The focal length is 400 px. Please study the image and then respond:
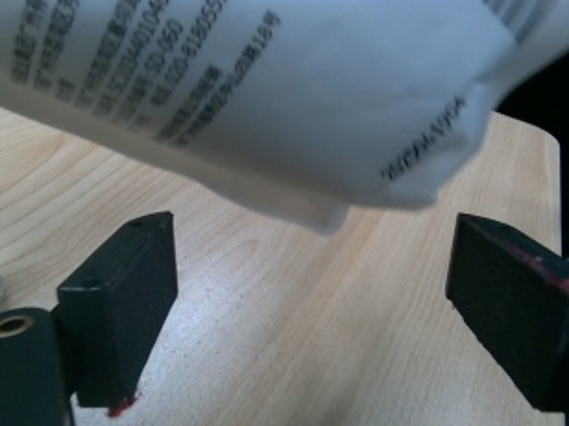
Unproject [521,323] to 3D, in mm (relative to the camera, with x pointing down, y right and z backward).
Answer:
(21, 45, -77)

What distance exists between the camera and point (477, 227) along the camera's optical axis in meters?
0.091

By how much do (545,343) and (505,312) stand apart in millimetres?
11

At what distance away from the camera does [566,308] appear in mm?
68

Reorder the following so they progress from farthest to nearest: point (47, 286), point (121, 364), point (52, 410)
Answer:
point (47, 286), point (121, 364), point (52, 410)

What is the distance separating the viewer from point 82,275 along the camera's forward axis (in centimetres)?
6.8

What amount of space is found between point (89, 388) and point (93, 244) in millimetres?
173

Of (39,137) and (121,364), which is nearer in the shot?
(121,364)

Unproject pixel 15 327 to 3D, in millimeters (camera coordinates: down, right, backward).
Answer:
(18, -43, -62)

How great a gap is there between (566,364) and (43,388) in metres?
0.081

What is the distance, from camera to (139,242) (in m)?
0.081

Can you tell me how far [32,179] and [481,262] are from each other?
252 mm

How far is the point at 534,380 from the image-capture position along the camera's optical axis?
0.073 meters

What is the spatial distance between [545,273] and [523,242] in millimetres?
14

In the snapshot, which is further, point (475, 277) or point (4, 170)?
point (4, 170)

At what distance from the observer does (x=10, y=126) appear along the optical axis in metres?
0.274

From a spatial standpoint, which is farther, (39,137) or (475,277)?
(39,137)

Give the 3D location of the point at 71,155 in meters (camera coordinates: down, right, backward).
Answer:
(-0.043, -0.159, -0.293)

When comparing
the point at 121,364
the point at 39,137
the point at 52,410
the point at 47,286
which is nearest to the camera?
the point at 52,410

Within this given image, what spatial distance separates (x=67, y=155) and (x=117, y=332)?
0.264 m

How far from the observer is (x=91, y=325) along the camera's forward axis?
6.6cm

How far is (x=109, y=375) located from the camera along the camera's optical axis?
6.9 centimetres

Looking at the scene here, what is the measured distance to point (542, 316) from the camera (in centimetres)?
7.2
